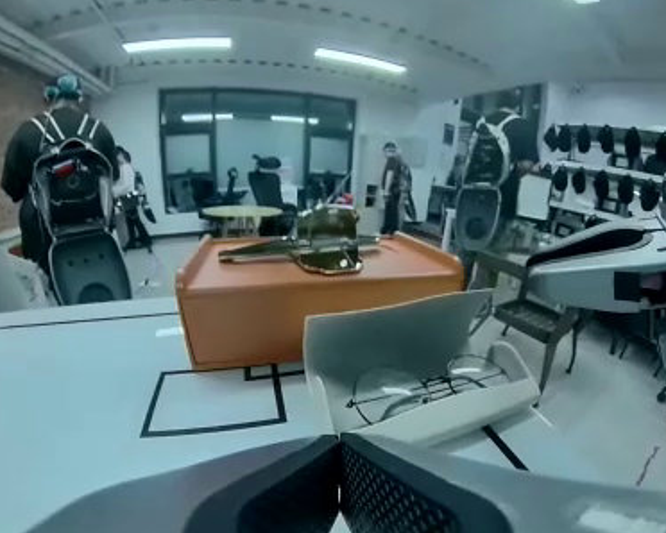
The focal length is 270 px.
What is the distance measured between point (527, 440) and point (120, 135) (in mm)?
5477

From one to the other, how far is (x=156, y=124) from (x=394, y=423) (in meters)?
5.317

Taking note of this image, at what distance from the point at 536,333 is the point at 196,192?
195.79 inches

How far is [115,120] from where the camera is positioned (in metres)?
3.485

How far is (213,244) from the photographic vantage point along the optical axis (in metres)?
0.286

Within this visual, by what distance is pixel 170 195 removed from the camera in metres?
4.258

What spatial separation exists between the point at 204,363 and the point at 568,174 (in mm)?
3108

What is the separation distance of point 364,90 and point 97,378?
5.605 m

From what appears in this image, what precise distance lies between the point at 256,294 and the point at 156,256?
389.2 centimetres

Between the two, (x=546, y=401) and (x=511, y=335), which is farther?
(x=511, y=335)

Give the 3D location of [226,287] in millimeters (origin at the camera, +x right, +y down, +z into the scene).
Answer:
(-75, 14, 184)

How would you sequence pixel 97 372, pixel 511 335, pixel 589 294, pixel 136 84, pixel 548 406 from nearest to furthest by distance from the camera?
pixel 589 294
pixel 97 372
pixel 548 406
pixel 511 335
pixel 136 84

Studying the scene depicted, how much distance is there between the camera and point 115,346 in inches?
8.48

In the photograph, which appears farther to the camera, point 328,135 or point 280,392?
point 328,135

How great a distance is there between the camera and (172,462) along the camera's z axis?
118mm

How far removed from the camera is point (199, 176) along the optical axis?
4348mm

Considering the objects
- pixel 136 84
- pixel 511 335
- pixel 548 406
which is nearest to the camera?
pixel 548 406

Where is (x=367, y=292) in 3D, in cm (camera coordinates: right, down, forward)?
(2.8, 2.0, 21.2)

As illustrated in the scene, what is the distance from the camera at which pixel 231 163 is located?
446.3 cm

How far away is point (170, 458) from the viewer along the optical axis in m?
0.120

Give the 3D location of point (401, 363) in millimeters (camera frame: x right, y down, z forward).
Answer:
(52, 74, 192)

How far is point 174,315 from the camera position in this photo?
278 mm
